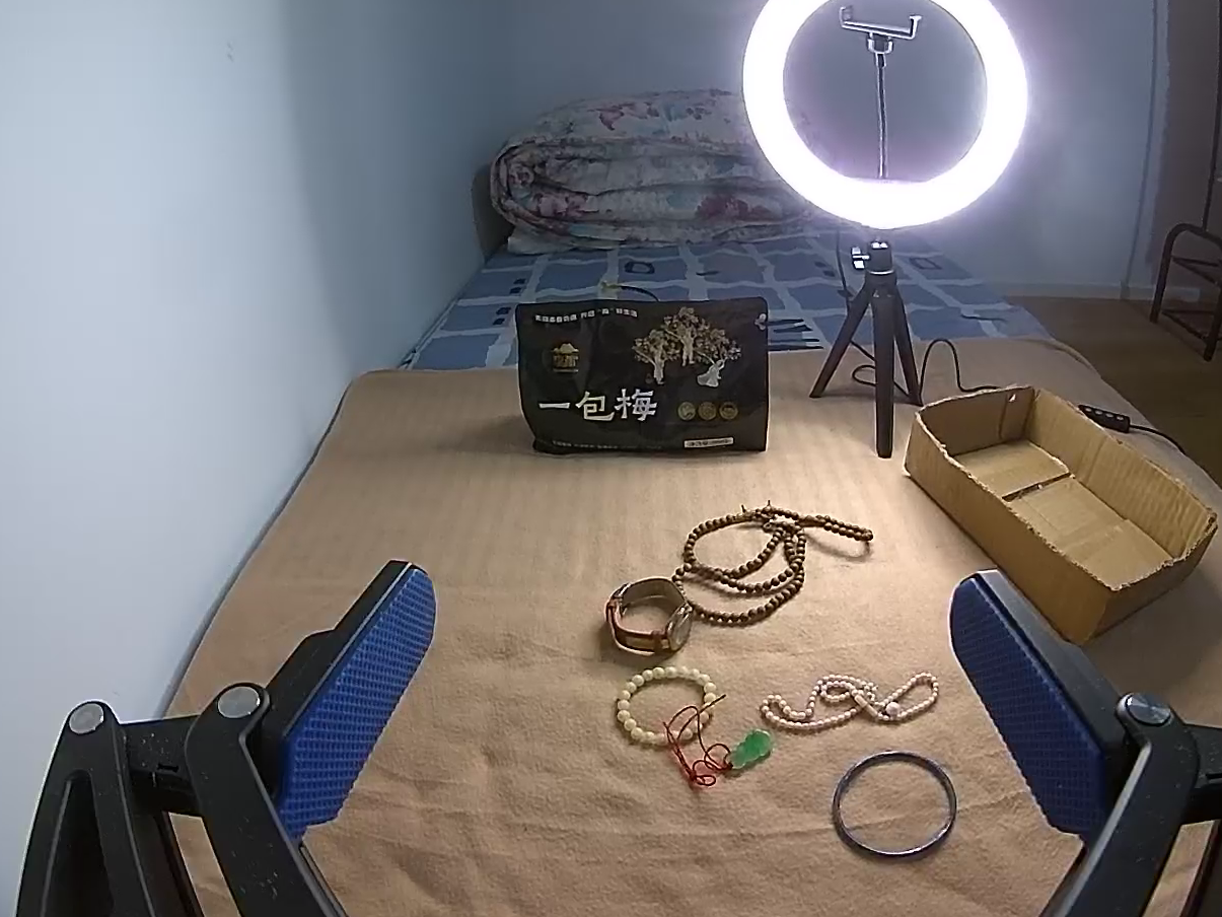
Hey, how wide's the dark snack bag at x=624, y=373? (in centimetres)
14.0 cm
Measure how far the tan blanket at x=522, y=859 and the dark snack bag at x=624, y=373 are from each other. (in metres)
0.416 m
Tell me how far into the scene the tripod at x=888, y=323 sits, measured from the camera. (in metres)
0.579 m
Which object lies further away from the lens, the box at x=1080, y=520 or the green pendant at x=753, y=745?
the box
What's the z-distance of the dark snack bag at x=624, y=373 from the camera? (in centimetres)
57.4 cm
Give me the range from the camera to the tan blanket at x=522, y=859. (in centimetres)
25.3 cm
